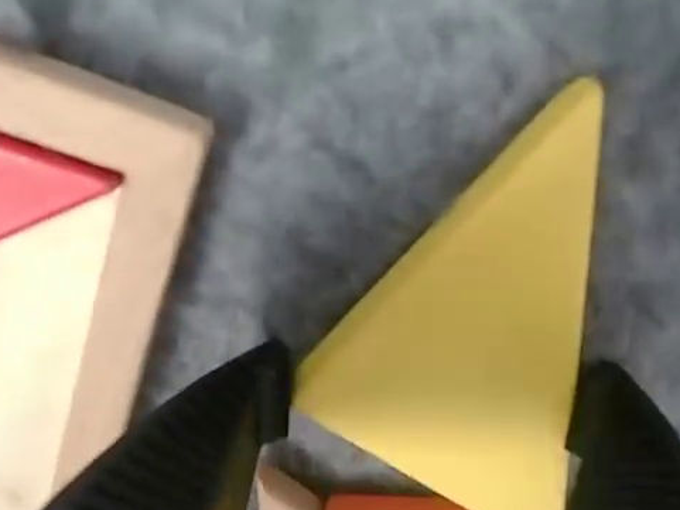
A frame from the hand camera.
Query: What's the z-distance of the spot at column 181, row 263 from the camera (inches)?
Result: 4.2
Query: What's the range from the camera to the spot at column 194, row 295 (inches)?
Result: 4.3
Query: Could you tell me how far apart the spot at column 194, row 295 and the spot at column 311, row 462 really are (inches)?
Result: 1.7
Query: Work out which of the spot at column 638, row 249 and the spot at column 311, row 462 is closer to the camera.
Result: spot at column 638, row 249
